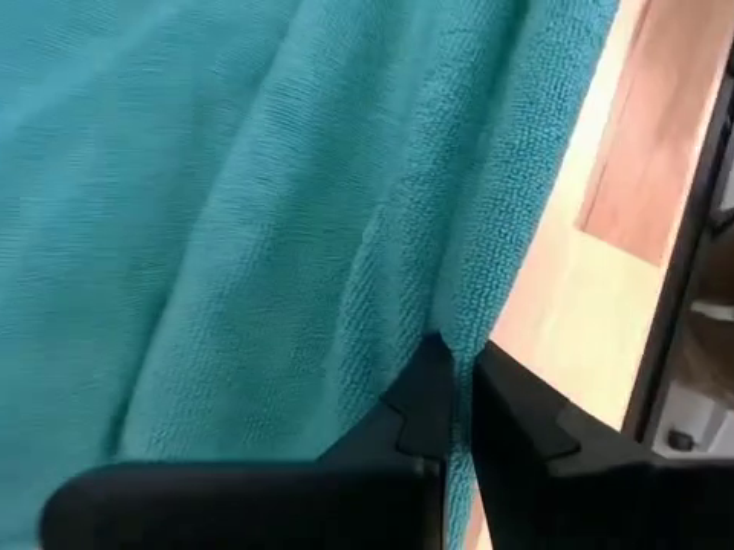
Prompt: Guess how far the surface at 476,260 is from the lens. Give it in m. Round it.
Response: 0.11

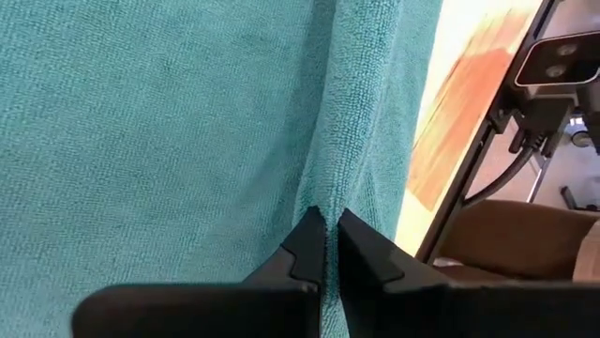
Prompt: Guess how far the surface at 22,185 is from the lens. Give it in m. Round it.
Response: 0.09

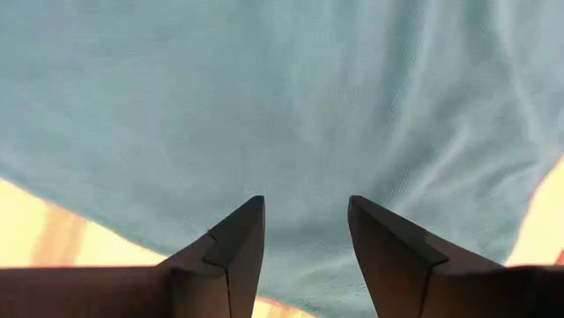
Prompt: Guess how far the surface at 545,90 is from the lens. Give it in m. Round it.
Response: 0.17

